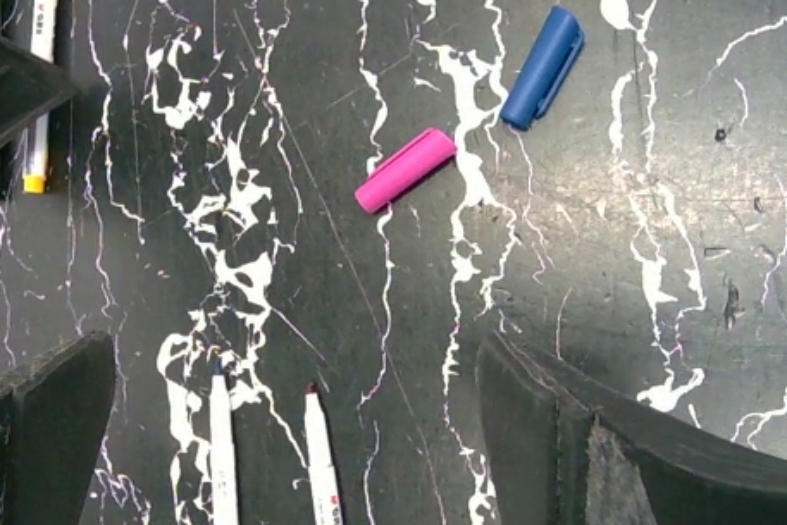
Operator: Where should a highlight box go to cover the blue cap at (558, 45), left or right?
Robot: right
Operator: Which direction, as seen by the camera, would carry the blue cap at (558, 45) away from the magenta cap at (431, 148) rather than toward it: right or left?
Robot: right
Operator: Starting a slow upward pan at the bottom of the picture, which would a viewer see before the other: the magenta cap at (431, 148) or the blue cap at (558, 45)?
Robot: the magenta cap
